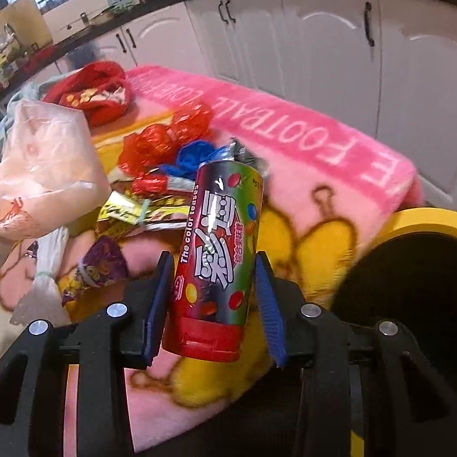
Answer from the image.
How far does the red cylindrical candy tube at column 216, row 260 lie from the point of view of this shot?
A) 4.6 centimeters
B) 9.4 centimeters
B
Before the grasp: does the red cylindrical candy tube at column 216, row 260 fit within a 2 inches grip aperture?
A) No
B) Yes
B
